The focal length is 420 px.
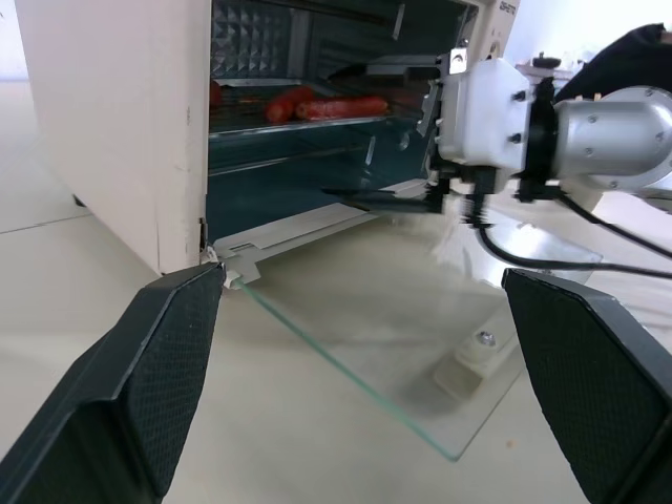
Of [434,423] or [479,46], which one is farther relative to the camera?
[479,46]

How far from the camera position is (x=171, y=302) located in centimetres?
7.1

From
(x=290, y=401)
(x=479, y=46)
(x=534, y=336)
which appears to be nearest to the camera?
(x=534, y=336)

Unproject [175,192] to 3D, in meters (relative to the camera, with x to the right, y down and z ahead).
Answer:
(-0.074, -0.028, 0.191)

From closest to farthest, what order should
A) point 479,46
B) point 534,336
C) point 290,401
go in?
point 534,336, point 290,401, point 479,46

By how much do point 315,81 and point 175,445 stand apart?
18.81 inches

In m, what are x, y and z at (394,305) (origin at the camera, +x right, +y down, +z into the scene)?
(0.036, 0.032, 0.259)

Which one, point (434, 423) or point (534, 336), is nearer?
point (534, 336)

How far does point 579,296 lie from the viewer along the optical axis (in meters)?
0.075

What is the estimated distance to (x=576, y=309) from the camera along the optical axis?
0.244ft

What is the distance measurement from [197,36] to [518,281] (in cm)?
14.3

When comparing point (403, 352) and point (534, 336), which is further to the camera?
point (403, 352)

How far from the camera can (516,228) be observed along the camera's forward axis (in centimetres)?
38.1

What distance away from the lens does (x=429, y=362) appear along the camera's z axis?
0.724 ft

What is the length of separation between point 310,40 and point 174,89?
35.3 cm

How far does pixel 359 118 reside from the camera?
1.121ft

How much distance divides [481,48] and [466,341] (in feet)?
0.704

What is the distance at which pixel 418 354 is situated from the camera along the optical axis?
0.225m

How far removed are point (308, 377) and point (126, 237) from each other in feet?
0.457

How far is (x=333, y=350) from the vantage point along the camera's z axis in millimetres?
219

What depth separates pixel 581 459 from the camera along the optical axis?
0.233 ft

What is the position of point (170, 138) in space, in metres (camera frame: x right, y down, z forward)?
(-0.072, -0.050, 0.180)

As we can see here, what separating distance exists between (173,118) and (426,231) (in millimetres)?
236
